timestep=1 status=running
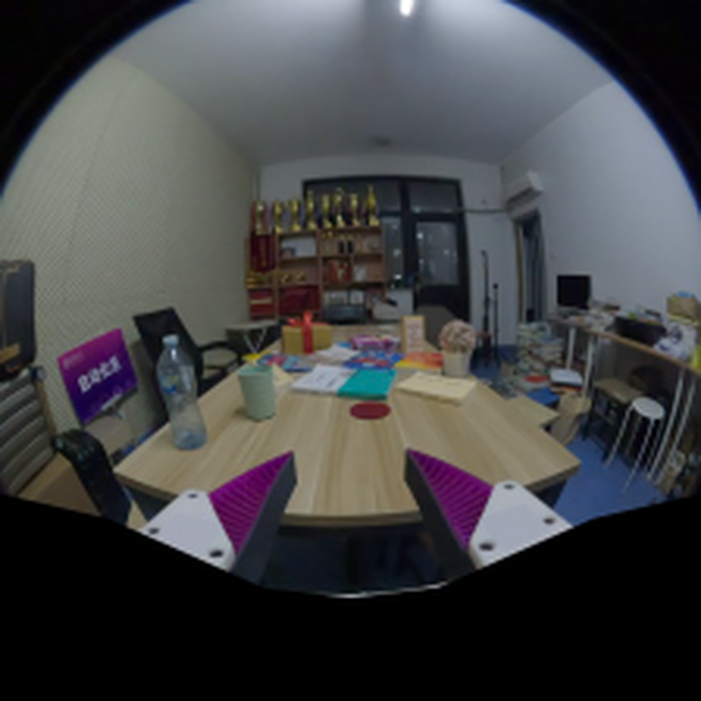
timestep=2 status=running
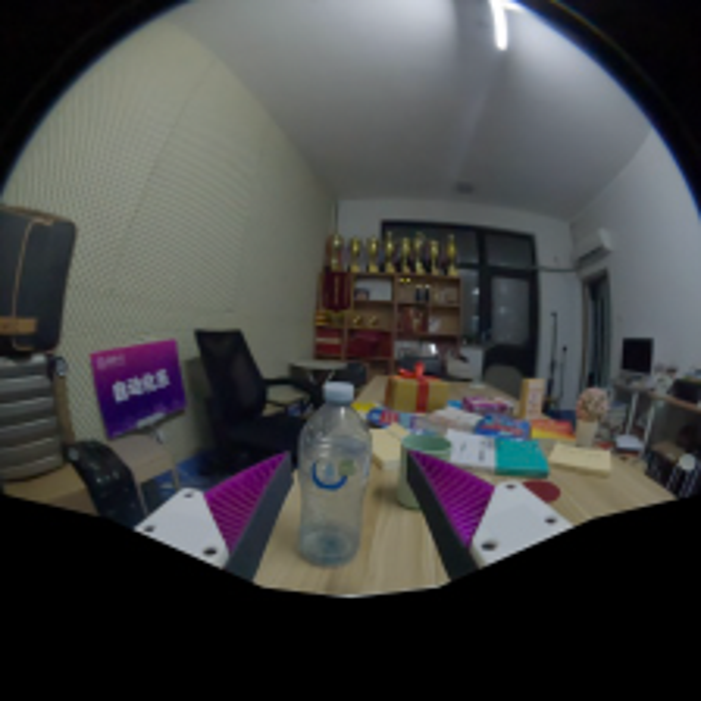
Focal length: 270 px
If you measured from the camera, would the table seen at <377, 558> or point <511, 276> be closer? the table seen at <377, 558>
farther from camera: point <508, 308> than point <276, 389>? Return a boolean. true
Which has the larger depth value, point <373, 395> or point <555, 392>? point <555, 392>
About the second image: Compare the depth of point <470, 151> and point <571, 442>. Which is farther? point <470, 151>
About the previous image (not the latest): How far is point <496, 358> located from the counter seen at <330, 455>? 3.57m
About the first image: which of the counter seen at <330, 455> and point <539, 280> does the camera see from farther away point <539, 280>
